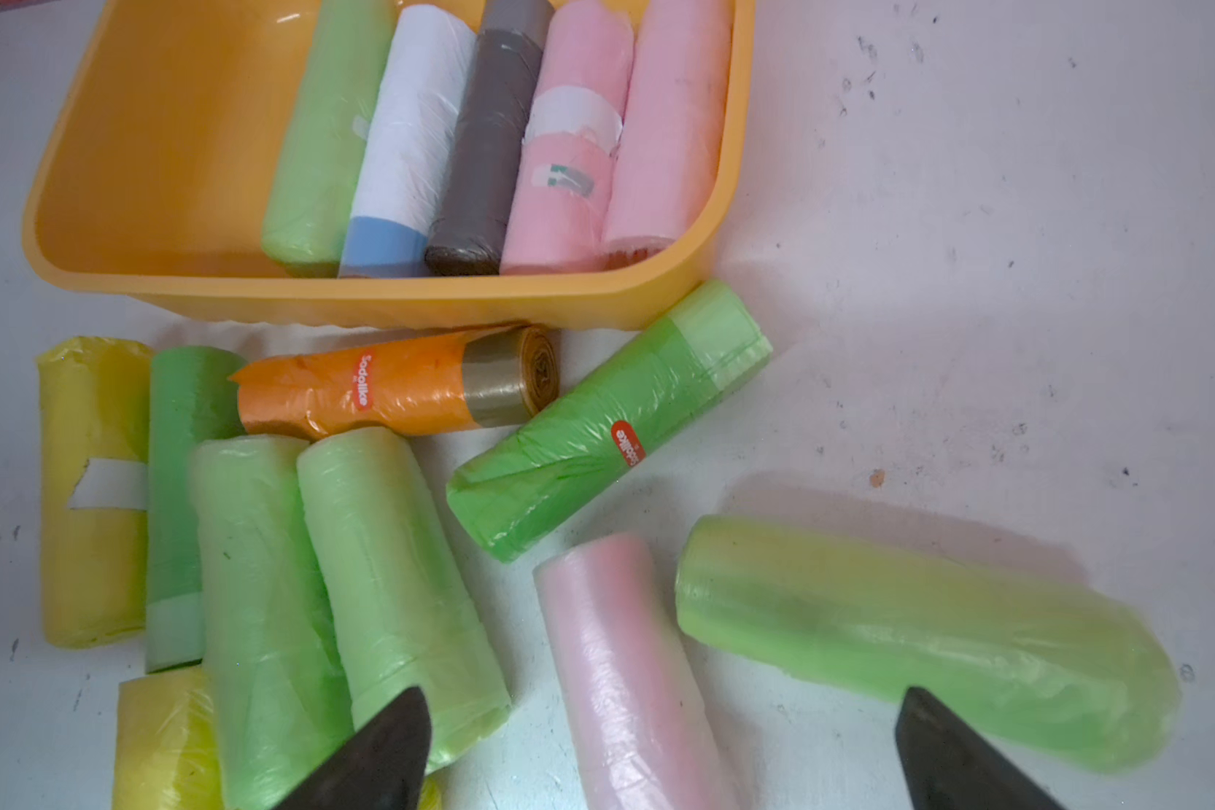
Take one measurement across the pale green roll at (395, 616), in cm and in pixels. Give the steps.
Real span ~ 13.6 cm
Opposite edges: (325, 439), (453, 760)
Span in pixels = sqrt((453 - 325)**2 + (760 - 439)**2) = 346 px
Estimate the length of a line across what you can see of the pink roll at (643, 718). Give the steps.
Real span ~ 4.9 cm
Opposite edges: (574, 744), (700, 697)
Span in pixels = sqrt((700 - 574)**2 + (744 - 697)**2) = 134 px
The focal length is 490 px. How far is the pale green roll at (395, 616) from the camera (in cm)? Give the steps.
Depth = focal length * real span / span in pixels = 490 * 13.6 / 346 = 19.3 cm
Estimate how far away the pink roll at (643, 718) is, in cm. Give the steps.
Depth = focal length * real span / span in pixels = 490 * 4.9 / 134 = 17.9 cm
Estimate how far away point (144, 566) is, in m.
0.245
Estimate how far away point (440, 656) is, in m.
0.197
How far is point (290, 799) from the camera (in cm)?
6.7
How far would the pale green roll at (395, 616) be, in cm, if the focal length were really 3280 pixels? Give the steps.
Depth = focal length * real span / span in pixels = 3280 * 13.6 / 346 = 128.9 cm
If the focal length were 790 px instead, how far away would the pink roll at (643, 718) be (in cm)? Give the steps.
Depth = focal length * real span / span in pixels = 790 * 4.9 / 134 = 28.9 cm
